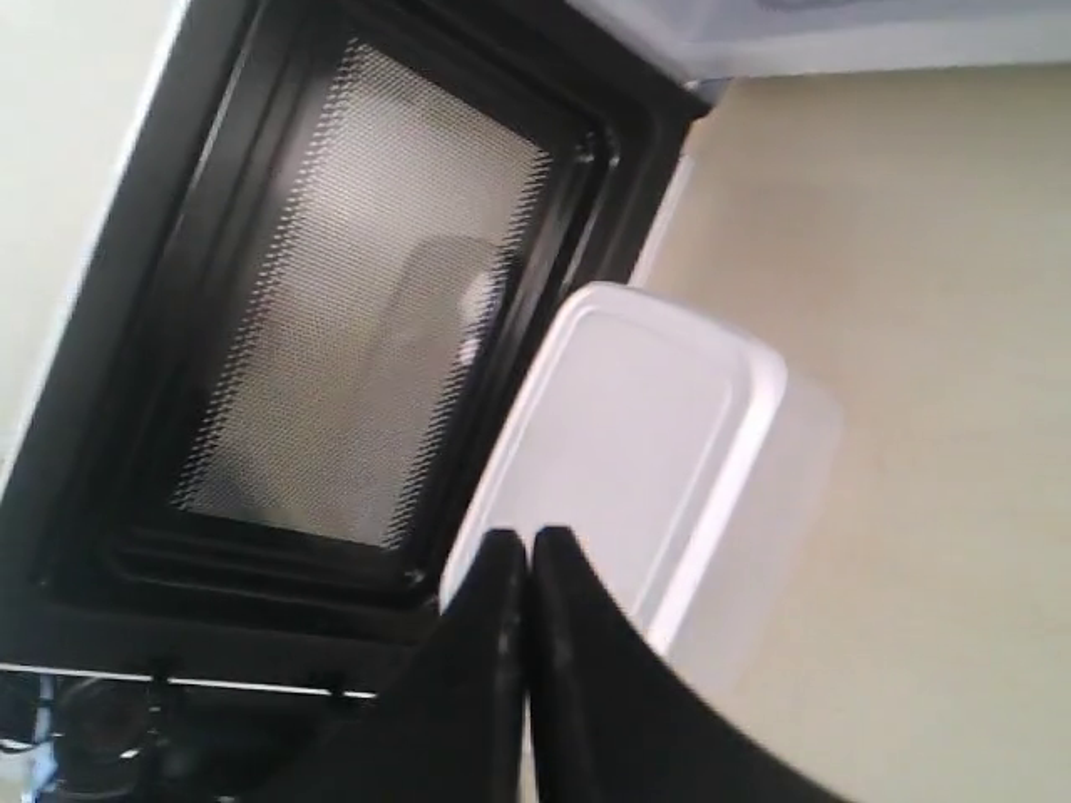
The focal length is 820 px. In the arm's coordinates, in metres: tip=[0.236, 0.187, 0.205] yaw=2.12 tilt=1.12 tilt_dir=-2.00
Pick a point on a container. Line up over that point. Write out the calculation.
Container: pixel (643, 452)
Spot straight below the gripper: (1064, 702)
Gap right in the image ≈ -0.107 m
Gap up in the image ≈ 0.094 m
Image right, in the arm's axes = (cos(yaw), sin(yaw)) = (cos(2.12), sin(2.12)) = (-0.522, 0.853)
Image up, in the arm's axes = (-sin(yaw), cos(yaw)) = (-0.853, -0.522)
Move = gap right × image right + gap up × image up = -0.107 × (-0.522, 0.853) + 0.094 × (-0.853, -0.522) = (-0.024, -0.140) m
New position = tip + move = (0.236, 0.187) + (-0.024, -0.140) = (0.212, 0.047) m
Distance to move = √((-0.024)² + (-0.140)²) = 0.142 m
Lined up to begin with (within 0.02 m)? 0.142 ≥ 0.02, so no
